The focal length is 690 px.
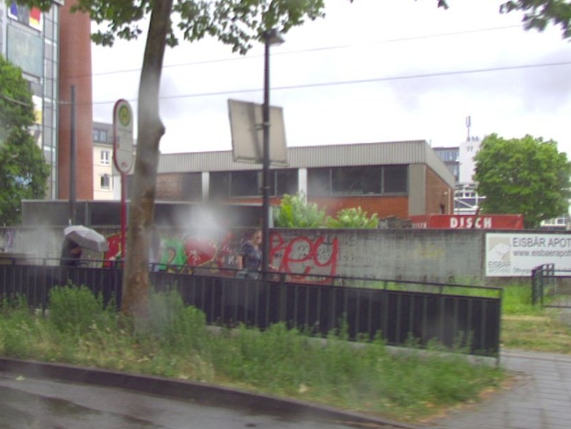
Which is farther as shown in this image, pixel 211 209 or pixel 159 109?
pixel 211 209

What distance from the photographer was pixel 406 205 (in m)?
26.0

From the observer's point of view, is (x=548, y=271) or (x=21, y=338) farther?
(x=548, y=271)

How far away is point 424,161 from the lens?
85.1 ft

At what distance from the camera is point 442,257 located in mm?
21226

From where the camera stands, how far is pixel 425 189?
85.1 ft

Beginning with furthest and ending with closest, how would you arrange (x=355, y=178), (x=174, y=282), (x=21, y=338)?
(x=355, y=178) > (x=174, y=282) > (x=21, y=338)

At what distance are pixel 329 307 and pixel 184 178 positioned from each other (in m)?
19.6

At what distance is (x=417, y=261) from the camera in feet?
69.6

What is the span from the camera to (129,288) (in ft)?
28.8

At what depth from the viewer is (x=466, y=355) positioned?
8.19 metres

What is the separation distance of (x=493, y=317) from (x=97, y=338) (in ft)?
16.3

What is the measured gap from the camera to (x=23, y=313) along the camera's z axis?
9.79 meters

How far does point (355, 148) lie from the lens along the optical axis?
87.3ft

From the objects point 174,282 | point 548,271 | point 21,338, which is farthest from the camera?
point 548,271

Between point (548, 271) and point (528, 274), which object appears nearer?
point (548, 271)

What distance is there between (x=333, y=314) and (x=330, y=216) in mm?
12508

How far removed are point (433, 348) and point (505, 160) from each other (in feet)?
153

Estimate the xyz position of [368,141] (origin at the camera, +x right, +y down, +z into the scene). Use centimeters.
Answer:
(292, -259, 2630)

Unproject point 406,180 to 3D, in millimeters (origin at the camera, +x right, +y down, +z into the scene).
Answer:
(4866, -1394, 30158)

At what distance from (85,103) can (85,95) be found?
596 millimetres

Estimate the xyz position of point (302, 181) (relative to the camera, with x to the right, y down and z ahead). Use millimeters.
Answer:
(582, -1229, 27063)

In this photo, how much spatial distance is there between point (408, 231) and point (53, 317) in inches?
514
